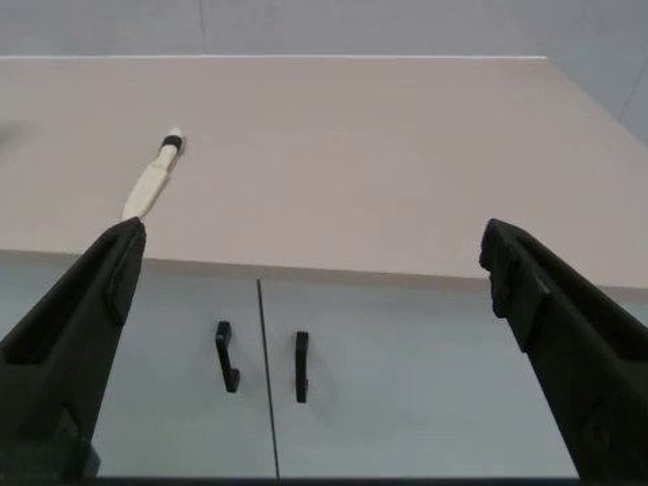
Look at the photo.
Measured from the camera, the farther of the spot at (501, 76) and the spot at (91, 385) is the spot at (501, 76).
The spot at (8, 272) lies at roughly 41.3 cm from the camera.
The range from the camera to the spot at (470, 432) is 56.0 cm.
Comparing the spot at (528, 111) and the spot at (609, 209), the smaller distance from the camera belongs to the spot at (609, 209).
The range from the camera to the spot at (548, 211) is 44.2 cm.
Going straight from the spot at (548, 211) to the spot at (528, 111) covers 22.9 cm.
